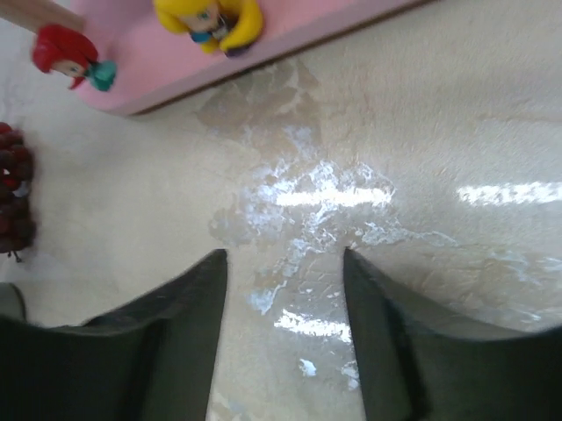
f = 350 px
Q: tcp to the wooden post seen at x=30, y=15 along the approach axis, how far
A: 8.2 inches.
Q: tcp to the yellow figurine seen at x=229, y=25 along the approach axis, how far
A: 4.2 inches.
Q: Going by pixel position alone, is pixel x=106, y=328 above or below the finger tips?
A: Below.
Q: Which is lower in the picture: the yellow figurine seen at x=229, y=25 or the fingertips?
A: The fingertips.
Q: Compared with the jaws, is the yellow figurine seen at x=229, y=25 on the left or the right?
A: Left!
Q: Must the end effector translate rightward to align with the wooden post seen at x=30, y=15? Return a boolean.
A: False
